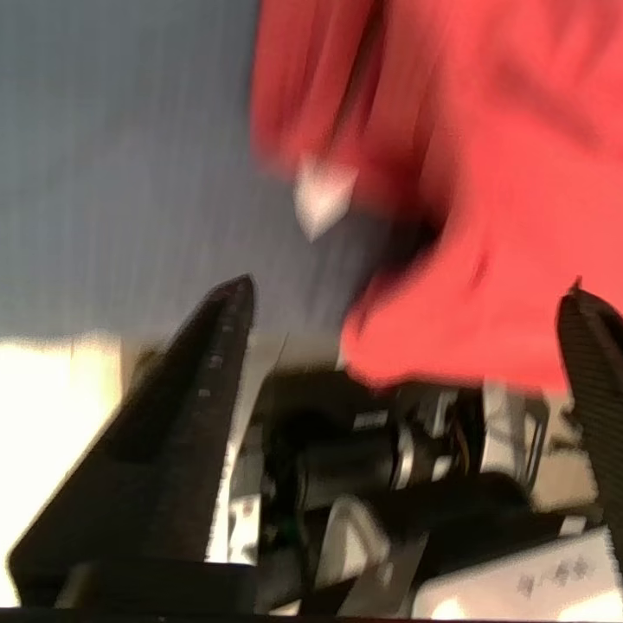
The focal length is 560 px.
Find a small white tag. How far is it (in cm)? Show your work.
Position in the image: (324, 180)
Endpoints: (294, 195), (348, 208)
Apparent size = sqrt((348 - 294)^2 + (208 - 195)^2) = 56 px
Physical size: about 1.9 cm
Distance from the camera = focal length * physical size / apparent size = 560 * 1.9 / 56 = 19.0 cm
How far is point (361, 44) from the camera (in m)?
0.156
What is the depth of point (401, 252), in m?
0.206
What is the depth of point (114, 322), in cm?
19.1
